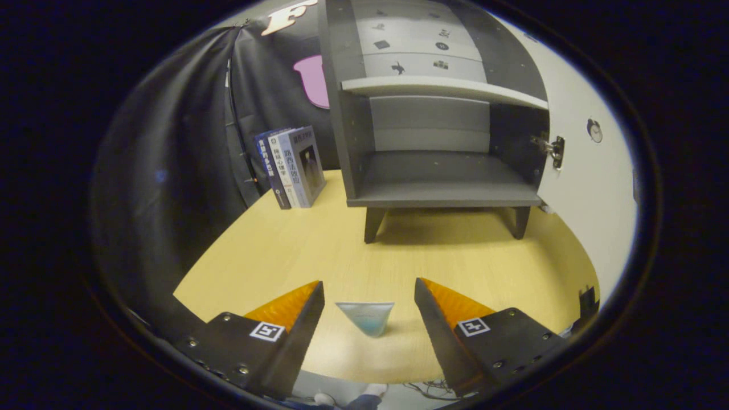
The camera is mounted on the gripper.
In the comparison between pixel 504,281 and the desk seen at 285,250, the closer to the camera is pixel 504,281.
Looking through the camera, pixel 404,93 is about 33 centimetres away.
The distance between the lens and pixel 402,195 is 30 centimetres.
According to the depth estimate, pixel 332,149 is 68 centimetres from the camera.
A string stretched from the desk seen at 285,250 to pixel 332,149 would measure 48 centimetres.
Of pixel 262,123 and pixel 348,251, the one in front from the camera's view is pixel 348,251.
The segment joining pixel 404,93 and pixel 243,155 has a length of 72 centimetres.
